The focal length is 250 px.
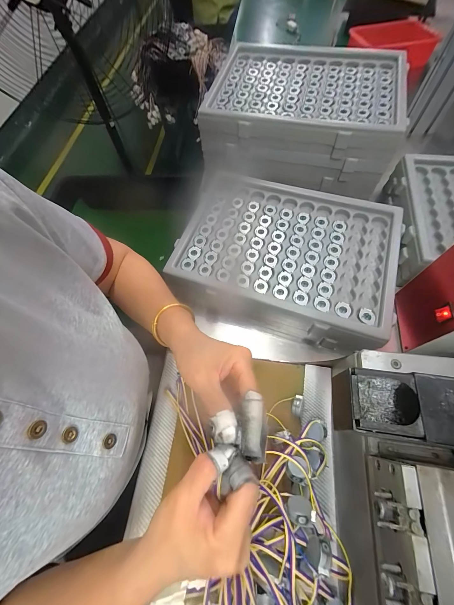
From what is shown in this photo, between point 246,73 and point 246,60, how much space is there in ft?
0.241

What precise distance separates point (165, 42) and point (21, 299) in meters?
1.899

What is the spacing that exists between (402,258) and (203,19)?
239.0 centimetres

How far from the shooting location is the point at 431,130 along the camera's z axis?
2.353 ft

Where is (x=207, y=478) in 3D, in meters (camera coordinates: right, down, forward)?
(-0.014, 0.130, 0.182)

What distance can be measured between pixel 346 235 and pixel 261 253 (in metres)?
0.171

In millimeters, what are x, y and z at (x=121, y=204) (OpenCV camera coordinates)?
(-429, -401, 1002)

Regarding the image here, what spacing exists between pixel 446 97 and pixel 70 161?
4.546 feet

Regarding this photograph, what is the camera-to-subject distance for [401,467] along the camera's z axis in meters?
0.194

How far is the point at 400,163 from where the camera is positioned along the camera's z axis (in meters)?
0.572

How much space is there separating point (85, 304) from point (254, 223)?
369 mm

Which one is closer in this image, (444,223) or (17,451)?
(17,451)

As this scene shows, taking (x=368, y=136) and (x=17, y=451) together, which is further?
(x=368, y=136)

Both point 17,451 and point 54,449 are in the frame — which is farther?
point 54,449

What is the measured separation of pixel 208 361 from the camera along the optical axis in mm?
226

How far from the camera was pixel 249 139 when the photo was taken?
1.707ft

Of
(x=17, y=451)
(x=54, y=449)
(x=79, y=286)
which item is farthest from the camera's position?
(x=79, y=286)

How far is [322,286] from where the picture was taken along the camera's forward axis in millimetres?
434

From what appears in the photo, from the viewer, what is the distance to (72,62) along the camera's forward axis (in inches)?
32.70

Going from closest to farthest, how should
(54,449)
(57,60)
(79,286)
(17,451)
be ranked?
(17,451)
(54,449)
(79,286)
(57,60)

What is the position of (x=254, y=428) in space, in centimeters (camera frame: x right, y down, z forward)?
(2.2, 10.1, 19.7)

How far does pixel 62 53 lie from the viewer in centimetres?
79.5

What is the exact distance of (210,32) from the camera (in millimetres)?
1791
